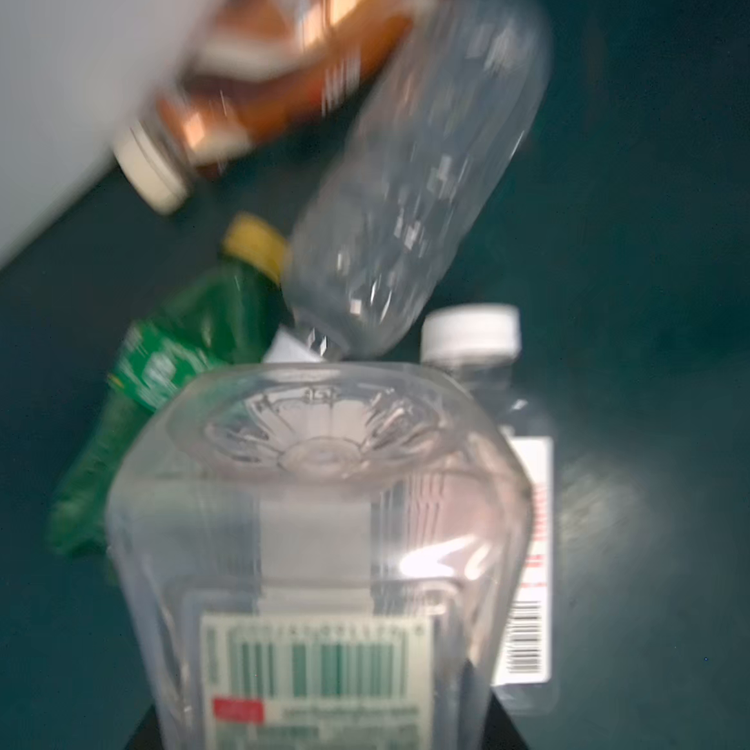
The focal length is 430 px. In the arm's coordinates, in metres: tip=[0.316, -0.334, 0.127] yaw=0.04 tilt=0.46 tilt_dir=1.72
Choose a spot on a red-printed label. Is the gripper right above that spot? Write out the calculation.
Red-printed label: pixel (236, 710)
Going straight down, the gripper lands at: (320, 502)
Gap right in the image ≈ -0.006 m
Gap up in the image ≈ 0.017 m (measured in the arm's xy plane; from this camera angle, the point appears below the landing spot)
Image right, in the arm's axes = (cos(yaw), sin(yaw)) = (cos(0.04), sin(0.04)) = (0.999, 0.040)
Image up, in the arm's axes = (-sin(yaw), cos(yaw)) = (-0.040, 0.999)
Move = gap right × image right + gap up × image up = -0.006 × (0.999, 0.040) + 0.017 × (-0.040, 0.999) = (-0.007, 0.017) m
Goal = tip + move = (0.316, -0.334) + (-0.007, 0.017) = (0.309, -0.317) m
Distance to move = √((-0.007)² + 0.017²) = 0.018 m
Lined up (within 0.02 m)? 0.018 < 0.02, so yes
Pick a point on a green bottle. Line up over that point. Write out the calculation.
Green bottle: pixel (214, 326)
Going straight down, the gripper lands at: (320, 502)
Gap right in the image ≈ -0.042 m
Gap up in the image ≈ 0.076 m
Image right, in the arm's axes = (cos(yaw), sin(yaw)) = (cos(0.04), sin(0.04)) = (0.999, 0.040)
Image up, in the arm's axes = (-sin(yaw), cos(yaw)) = (-0.040, 0.999)
Move = gap right × image right + gap up × image up = -0.042 × (0.999, 0.040) + 0.076 × (-0.040, 0.999) = (-0.045, 0.074) m
Goal = tip + move = (0.316, -0.334) + (-0.045, 0.074) = (0.271, -0.260) m
Distance to move = √((-0.045)² + 0.074²) = 0.087 m
Lined up before the move (within 0.02 m)? 0.087 ≥ 0.02, so no
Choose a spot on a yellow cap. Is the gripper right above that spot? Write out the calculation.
Yellow cap: pixel (253, 243)
Going straight down, the gripper lands at: (320, 502)
Gap right in the image ≈ -0.028 m
Gap up in the image ≈ 0.108 m
Image right, in the arm's axes = (cos(yaw), sin(yaw)) = (cos(0.04), sin(0.04)) = (0.999, 0.040)
Image up, in the arm's axes = (-sin(yaw), cos(yaw)) = (-0.040, 0.999)
Move = gap right × image right + gap up × image up = -0.028 × (0.999, 0.040) + 0.108 × (-0.040, 0.999) = (-0.032, 0.107) m
Goal = tip + move = (0.316, -0.334) + (-0.032, 0.107) = (0.284, -0.227) m
Distance to move = √((-0.032)² + 0.107²) = 0.112 m
Lined up (within 0.02 m)? 0.112 ≥ 0.02, so no
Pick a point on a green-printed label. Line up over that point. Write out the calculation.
Green-printed label: pixel (158, 361)
Going straight down, the gripper lands at: (320, 502)
Gap right in the image ≈ -0.065 m
Gap up in the image ≈ 0.063 m
Image right, in the arm's axes = (cos(yaw), sin(yaw)) = (cos(0.04), sin(0.04)) = (0.999, 0.040)
Image up, in the arm's axes = (-sin(yaw), cos(yaw)) = (-0.040, 0.999)
Move = gap right × image right + gap up × image up = -0.065 × (0.999, 0.040) + 0.063 × (-0.040, 0.999) = (-0.067, 0.060) m
Goal = tip + move = (0.316, -0.334) + (-0.067, 0.060) = (0.249, -0.274) m
Distance to move = √((-0.067)² + 0.060²) = 0.090 m
Lined up before the move (within 0.02 m)? 0.090 ≥ 0.02, so no
